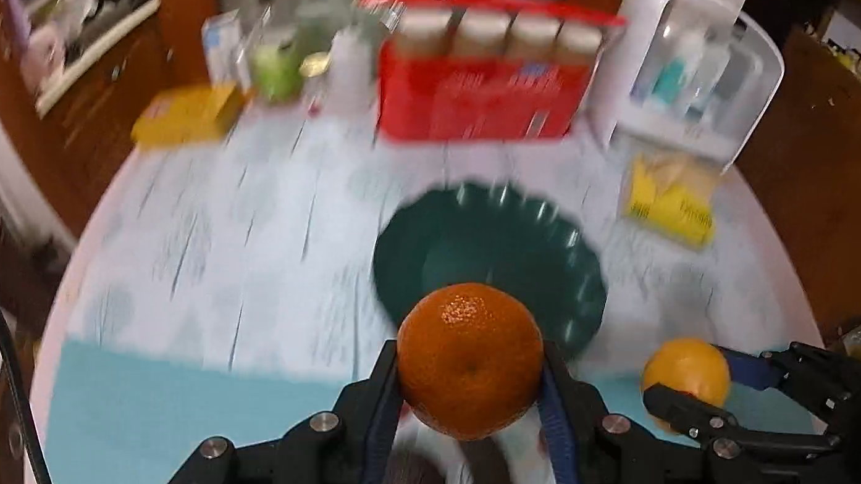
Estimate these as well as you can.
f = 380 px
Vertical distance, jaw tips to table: 209 mm
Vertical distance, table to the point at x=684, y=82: 144 mm
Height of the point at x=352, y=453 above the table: 252 mm
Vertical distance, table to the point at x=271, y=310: 0 mm
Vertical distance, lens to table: 335 mm
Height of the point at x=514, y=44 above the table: 160 mm
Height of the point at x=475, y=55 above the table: 145 mm
